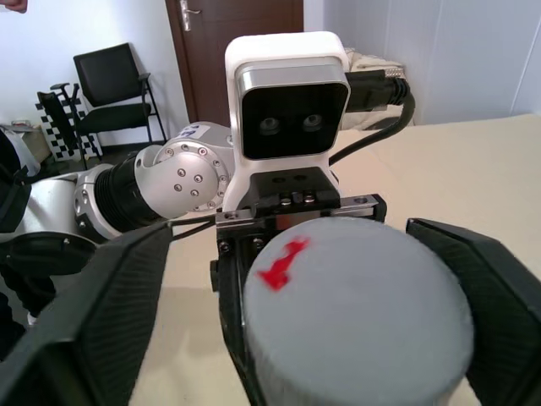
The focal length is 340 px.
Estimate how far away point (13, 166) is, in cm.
25.5
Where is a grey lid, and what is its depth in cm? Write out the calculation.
Location: (367, 326)
Endpoints: (244, 312), (469, 312)
Size in the image = 469 - 244 = 225 px
Actual size ≈ 4.8 cm
Distance = focal length · actual size / size in the image = 340 · 4.8 / 225 = 7.3 cm
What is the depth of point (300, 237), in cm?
8.4
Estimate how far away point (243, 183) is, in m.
0.16
